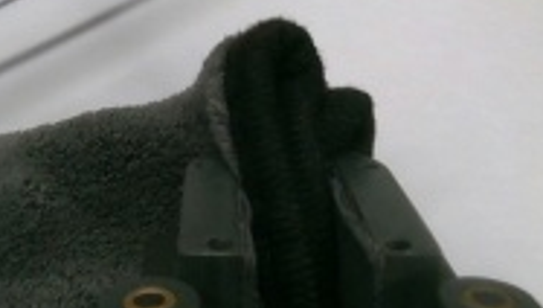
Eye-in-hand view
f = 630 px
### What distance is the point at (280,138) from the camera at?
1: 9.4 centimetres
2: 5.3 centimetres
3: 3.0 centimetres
1

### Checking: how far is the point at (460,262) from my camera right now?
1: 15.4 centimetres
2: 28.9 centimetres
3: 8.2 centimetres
1

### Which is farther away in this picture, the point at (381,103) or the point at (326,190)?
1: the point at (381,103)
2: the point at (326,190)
1

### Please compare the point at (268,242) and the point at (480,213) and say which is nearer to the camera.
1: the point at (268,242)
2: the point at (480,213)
1

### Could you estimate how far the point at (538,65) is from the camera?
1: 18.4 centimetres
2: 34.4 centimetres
1

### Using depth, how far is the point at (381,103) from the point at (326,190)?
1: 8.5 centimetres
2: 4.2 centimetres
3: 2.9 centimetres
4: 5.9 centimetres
1

